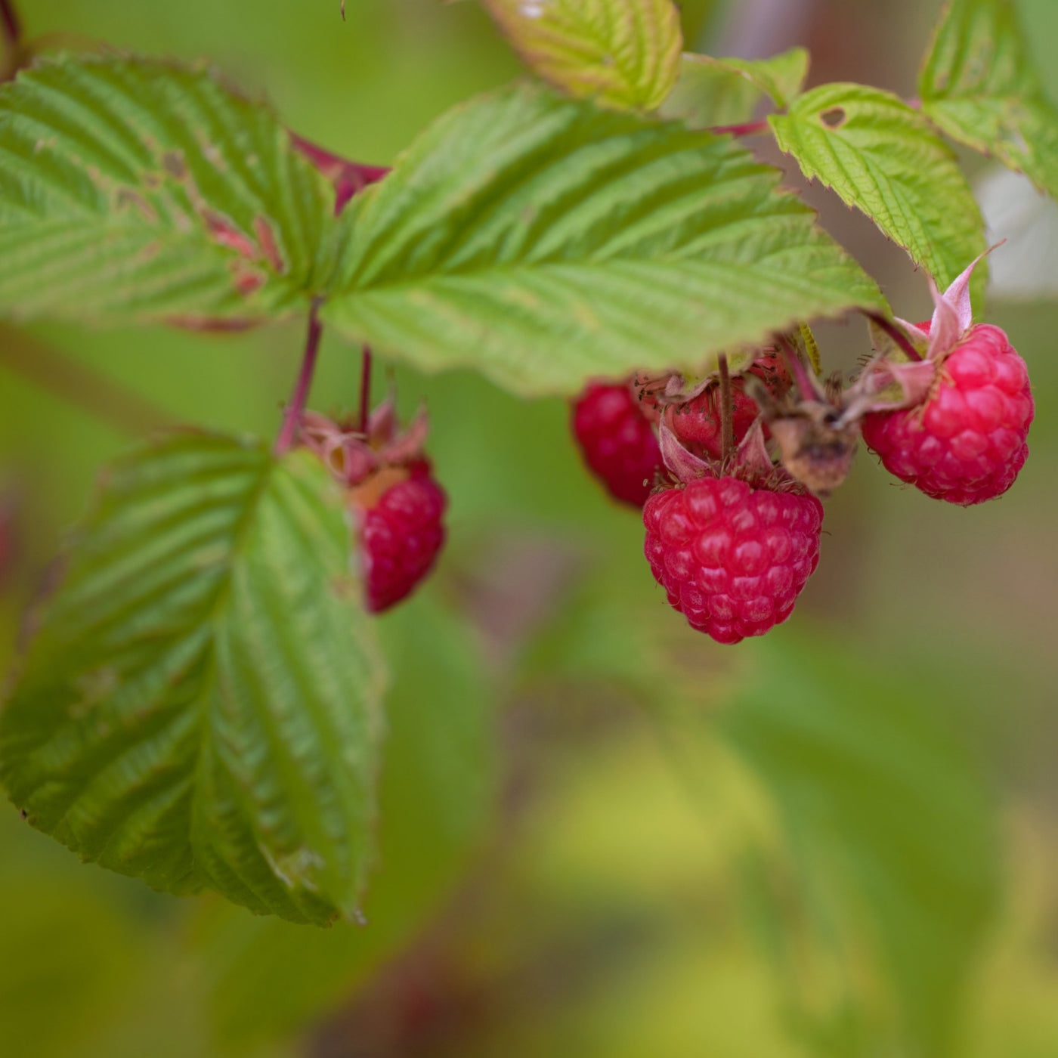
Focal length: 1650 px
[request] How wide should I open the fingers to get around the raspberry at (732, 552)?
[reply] ~1.8 centimetres
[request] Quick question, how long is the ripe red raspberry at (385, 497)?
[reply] ~2.0 centimetres
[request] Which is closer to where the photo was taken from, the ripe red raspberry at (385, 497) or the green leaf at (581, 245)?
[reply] the green leaf
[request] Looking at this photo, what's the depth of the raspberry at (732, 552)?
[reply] ~16.7 centimetres
